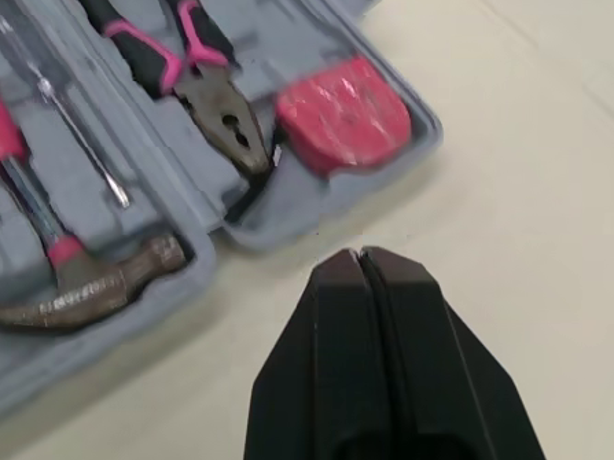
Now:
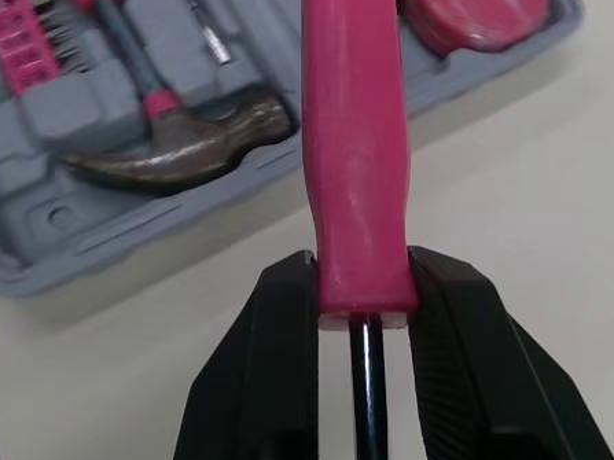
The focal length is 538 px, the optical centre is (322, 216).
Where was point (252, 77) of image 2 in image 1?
[150, 217]
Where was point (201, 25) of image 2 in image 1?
[101, 174]
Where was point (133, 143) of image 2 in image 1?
[38, 290]
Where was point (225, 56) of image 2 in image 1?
[125, 200]
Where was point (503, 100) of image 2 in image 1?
[384, 211]
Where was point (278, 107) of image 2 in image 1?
[175, 243]
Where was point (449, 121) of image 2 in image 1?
[337, 235]
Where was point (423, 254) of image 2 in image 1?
on the gripper
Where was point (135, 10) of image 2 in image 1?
[38, 166]
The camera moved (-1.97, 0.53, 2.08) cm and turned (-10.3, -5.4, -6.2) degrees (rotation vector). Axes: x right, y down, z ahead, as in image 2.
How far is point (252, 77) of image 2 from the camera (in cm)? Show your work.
Same point in image 1: (150, 217)
Lens distortion: small
Without the rotation = (150, 217) rotated by (10.3, 5.4, 6.2) degrees = (208, 105)
Parallax in x = 208 - 252 = -44 px
Pixels from centre = 208 - 322 = -114 px
Depth = (focal length * move right - pixels from centre * move ahead) / parallax = (538 * (-1.97) - (-114) * 2.08) / (-44) = (-1059.86 - (-237.12)) / (-44) = -822.74 / (-44) = 18.7 cm
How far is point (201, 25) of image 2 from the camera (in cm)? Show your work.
Same point in image 1: (101, 174)
Lens distortion: small
Without the rotation = (101, 174) rotated by (10.3, 5.4, 6.2) degrees = (163, 56)
Parallax in x = 163 - 201 = -38 px
Pixels from centre = 163 - 322 = -159 px
Depth = (focal length * move right - pixels from centre * move ahead) / parallax = (538 * (-1.97) - (-159) * 2.08) / (-38) = (-1059.86 - (-330.72)) / (-38) = -729.14 / (-38) = 19.2 cm
